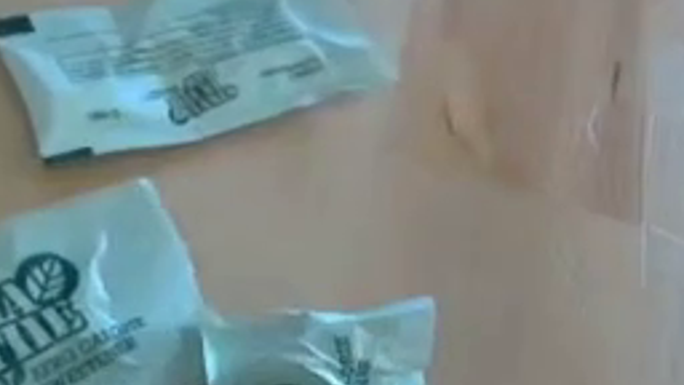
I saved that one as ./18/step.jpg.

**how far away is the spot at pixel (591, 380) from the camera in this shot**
About 12.9 cm.

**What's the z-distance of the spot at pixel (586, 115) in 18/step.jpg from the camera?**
Looks like 16.3 cm.

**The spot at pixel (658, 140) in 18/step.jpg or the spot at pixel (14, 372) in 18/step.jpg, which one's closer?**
The spot at pixel (14, 372) in 18/step.jpg is nearer.

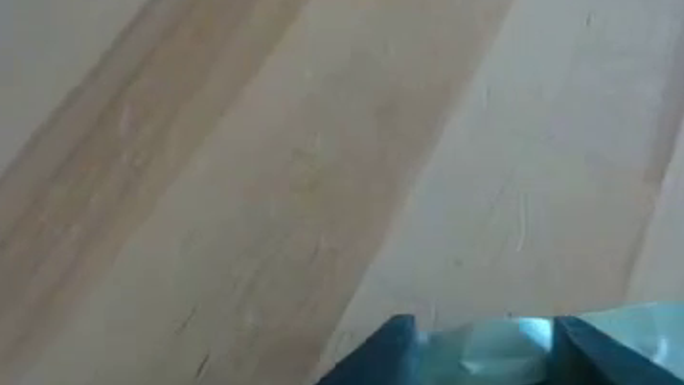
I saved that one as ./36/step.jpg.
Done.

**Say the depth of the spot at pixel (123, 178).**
12.7 cm.

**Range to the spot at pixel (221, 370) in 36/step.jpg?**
Roughly 10.6 cm.

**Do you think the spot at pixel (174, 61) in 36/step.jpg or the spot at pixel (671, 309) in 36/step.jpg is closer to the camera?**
The spot at pixel (671, 309) in 36/step.jpg is closest.

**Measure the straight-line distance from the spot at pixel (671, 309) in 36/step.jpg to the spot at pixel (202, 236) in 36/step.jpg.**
Estimated: 8.3 cm.

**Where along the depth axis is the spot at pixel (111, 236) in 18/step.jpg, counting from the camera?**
That's 12.4 cm.

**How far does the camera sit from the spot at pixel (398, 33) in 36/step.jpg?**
Close to 13.9 cm.

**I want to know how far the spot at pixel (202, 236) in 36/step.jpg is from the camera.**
Depth: 11.9 cm.

